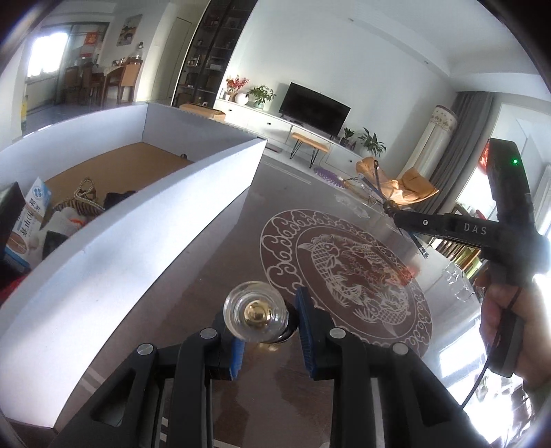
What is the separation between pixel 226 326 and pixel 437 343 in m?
0.396

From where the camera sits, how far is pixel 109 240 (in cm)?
9.8

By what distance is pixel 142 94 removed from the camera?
2.726 metres

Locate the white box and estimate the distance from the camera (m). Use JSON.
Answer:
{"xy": [145, 221], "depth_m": 0.129}

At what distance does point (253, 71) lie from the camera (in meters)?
2.256

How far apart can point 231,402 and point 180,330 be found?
74 mm

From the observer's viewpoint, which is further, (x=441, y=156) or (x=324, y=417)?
(x=441, y=156)

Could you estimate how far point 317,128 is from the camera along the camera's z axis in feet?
8.256

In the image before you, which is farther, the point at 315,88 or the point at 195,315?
the point at 315,88

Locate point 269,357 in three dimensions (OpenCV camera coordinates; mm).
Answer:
(0, 107, 171)

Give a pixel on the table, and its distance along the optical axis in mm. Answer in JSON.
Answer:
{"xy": [214, 276], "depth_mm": 218}

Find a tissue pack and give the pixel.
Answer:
[31, 214]

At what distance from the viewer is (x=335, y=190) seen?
1.906 feet

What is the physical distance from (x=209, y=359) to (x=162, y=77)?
4456 mm

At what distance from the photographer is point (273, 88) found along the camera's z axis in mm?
2356

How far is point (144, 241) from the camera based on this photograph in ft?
0.456

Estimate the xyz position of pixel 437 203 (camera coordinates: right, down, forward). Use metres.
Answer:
(2.051, -0.438, 1.981)

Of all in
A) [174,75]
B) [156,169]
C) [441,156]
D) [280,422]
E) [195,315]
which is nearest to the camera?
[280,422]

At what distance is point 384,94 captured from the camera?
2.076m

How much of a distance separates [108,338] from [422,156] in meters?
3.130
